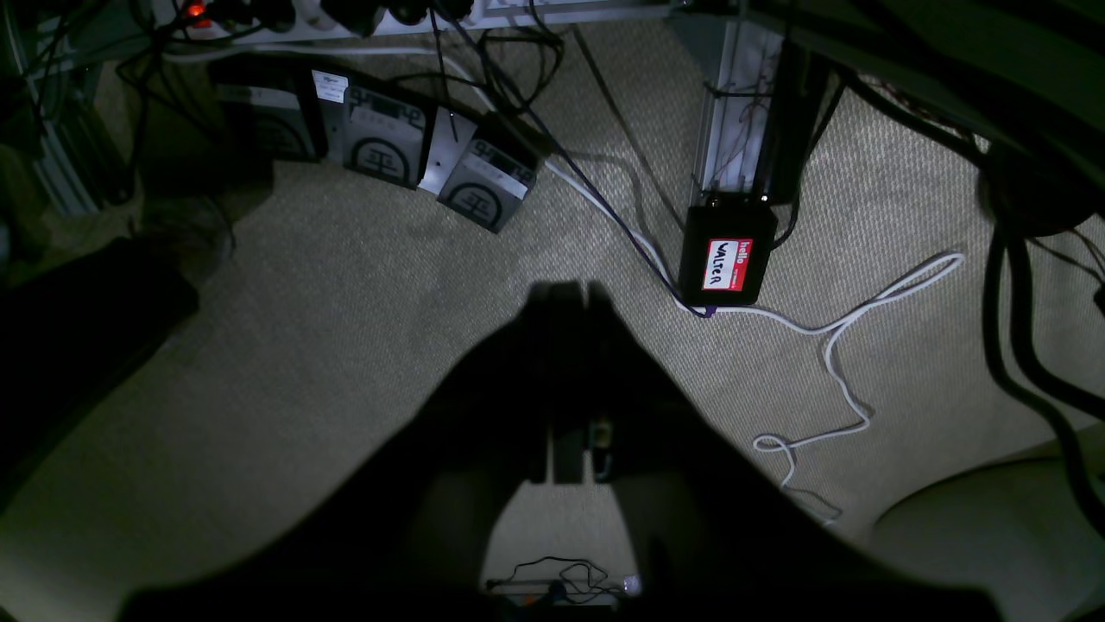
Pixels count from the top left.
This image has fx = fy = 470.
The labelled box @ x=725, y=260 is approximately 89 mm in width.
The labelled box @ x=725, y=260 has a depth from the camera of 493 mm.
